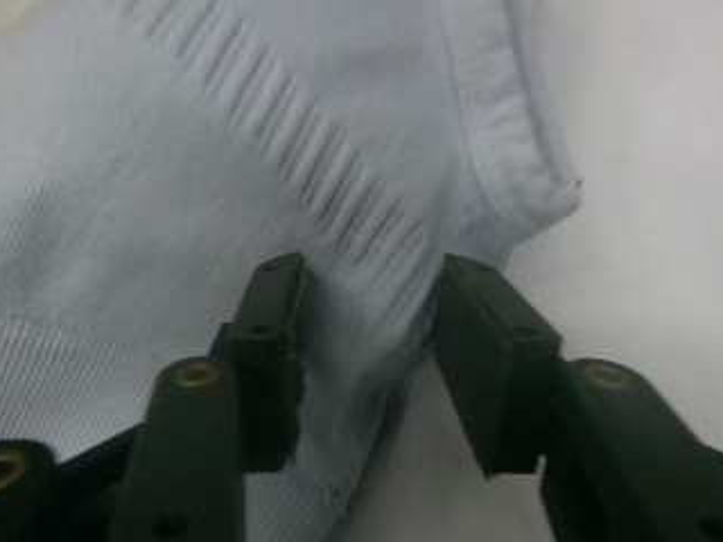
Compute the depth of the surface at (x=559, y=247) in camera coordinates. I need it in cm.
15.5 cm from the camera.
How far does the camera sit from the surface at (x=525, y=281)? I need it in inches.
Depth: 5.9 in.
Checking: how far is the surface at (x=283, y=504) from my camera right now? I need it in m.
I'd say 0.096 m.
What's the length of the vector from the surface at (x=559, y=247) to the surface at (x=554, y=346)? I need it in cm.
Close to 8.8 cm.
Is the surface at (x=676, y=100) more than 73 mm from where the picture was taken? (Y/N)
Y
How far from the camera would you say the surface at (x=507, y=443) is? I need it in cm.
It's about 7.8 cm away.
